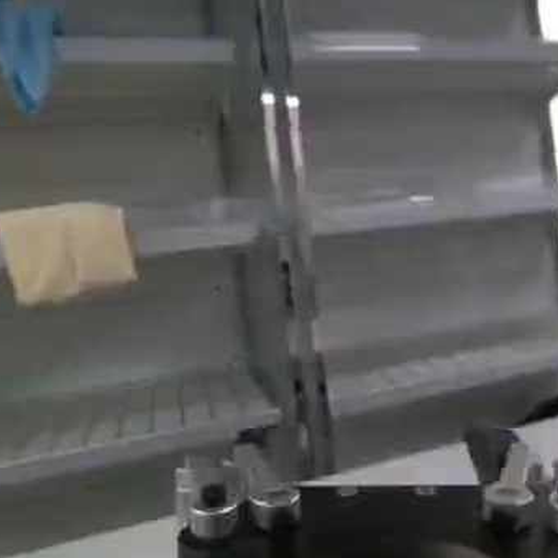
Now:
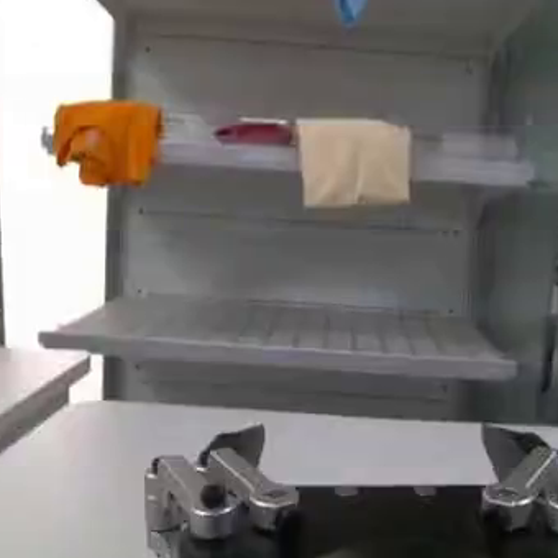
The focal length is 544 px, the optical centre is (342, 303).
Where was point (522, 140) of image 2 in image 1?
[248, 198]
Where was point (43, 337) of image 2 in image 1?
out of view
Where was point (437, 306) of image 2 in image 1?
[213, 362]
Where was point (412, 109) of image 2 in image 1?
[145, 175]
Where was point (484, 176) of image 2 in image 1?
[208, 239]
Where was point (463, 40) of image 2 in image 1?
[181, 103]
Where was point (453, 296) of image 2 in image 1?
[227, 349]
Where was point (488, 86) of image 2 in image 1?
[216, 143]
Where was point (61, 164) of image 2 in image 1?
out of view
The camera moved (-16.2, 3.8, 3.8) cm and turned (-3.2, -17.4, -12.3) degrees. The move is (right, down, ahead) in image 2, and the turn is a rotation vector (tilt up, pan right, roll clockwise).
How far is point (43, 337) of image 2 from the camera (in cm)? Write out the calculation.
Match in image 1: out of view, so can't triangulate
Estimated depth ≈ 100.5 cm
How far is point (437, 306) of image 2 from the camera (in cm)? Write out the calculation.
Match in image 1: (213, 362)
Lens distortion: small
With the camera's turn undone = (213, 362) rotated by (3.2, 17.4, 12.3) degrees = (374, 320)
Disparity in x = 374 - 437 = -63 px
Pixels from centre = 374 - 342 = 32 px
Depth = (focal length × move right - pixels from centre × move ahead) / disparity = (544 × (-16.2) - 32 × 3.8) / (-63) = (-8812.8 - 121.6) / (-63) = -8934.4 / (-63) = 141.8 cm
